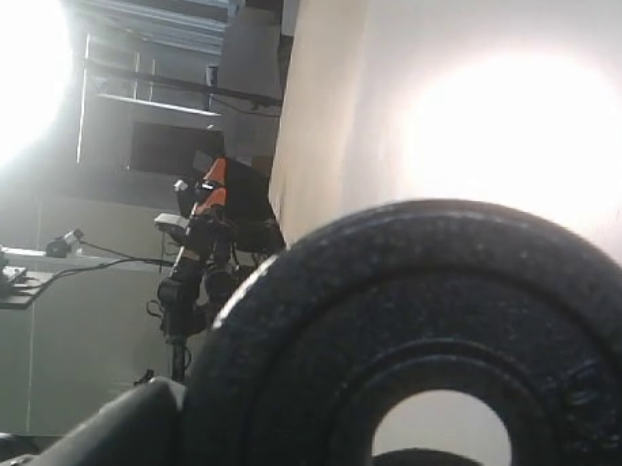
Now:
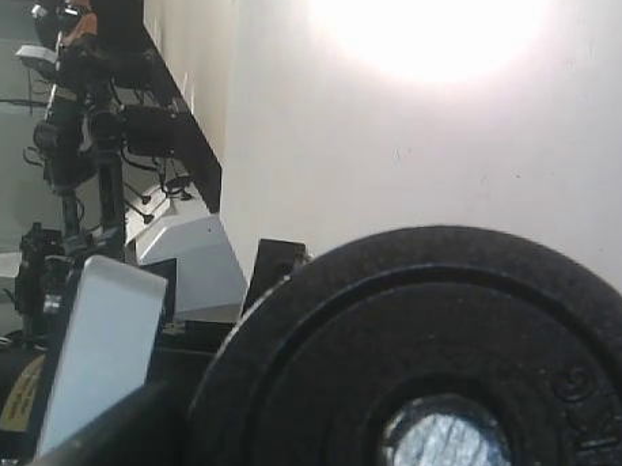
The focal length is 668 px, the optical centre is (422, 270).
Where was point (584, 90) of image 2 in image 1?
[619, 252]
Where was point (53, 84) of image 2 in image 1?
[181, 247]
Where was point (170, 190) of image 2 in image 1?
hidden
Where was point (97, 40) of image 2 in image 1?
[224, 210]
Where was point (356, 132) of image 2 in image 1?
hidden
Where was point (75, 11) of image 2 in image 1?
[210, 186]
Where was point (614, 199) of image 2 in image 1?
out of view
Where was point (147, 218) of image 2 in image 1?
hidden
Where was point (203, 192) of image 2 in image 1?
hidden
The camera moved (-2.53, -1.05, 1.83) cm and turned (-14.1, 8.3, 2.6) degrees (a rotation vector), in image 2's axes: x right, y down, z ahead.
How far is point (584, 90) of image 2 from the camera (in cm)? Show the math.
Match in image 1: (619, 252)
Lens distortion: small
With the camera's turn undone = (619, 252) rotated by (14.1, -8.3, -2.6) degrees = (518, 79)
Disparity in x = 518 - 584 = -66 px
Pixels from centre = 518 - 422 = 96 px
Depth = (focal length * move right - pixels from centre * move ahead) / disparity = (668 * (-2.53) - 96 * 1.83) / (-66) = (-1690.04 - 175.68) / (-66) = -1865.72 / (-66) = 28.3 cm
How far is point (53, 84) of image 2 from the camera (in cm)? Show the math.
Match in image 1: (181, 247)
Lens distortion: small
With the camera's turn undone = (181, 247) rotated by (14.1, -8.3, -2.6) degrees = (47, 85)
Disparity in x = 47 - 53 = -6 px, too small to triangulate
Estimated depth: about 132.1 cm
